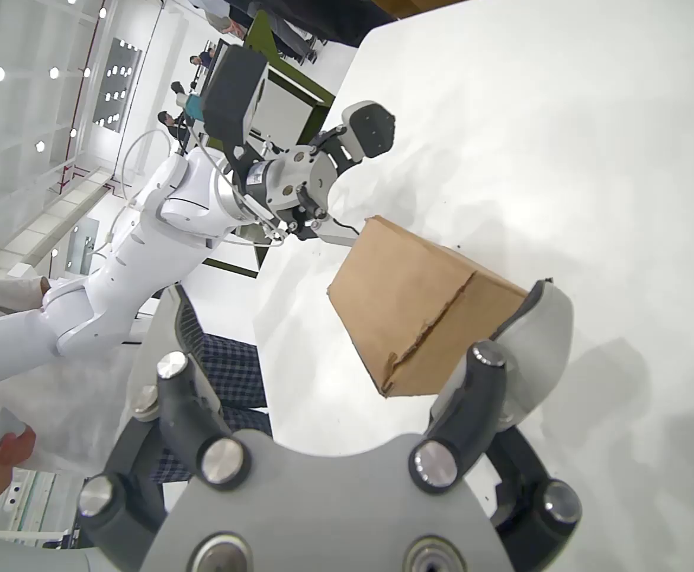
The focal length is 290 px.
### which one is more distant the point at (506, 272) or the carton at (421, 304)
The point at (506, 272)

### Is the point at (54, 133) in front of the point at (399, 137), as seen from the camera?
No

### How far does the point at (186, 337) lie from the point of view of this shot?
9.3cm

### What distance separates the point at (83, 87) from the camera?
428.1cm

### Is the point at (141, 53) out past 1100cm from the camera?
No

